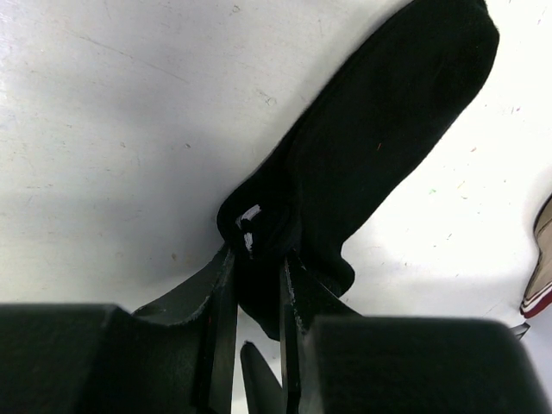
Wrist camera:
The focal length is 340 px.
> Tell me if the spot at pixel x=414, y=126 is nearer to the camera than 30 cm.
Yep
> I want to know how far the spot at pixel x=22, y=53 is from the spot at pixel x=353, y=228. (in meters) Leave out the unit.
0.165
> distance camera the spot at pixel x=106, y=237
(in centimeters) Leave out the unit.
12.8
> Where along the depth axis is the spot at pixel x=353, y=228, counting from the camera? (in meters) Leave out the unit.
0.197
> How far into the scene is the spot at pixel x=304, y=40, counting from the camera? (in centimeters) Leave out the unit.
12.6
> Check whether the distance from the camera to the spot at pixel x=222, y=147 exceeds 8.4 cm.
Yep
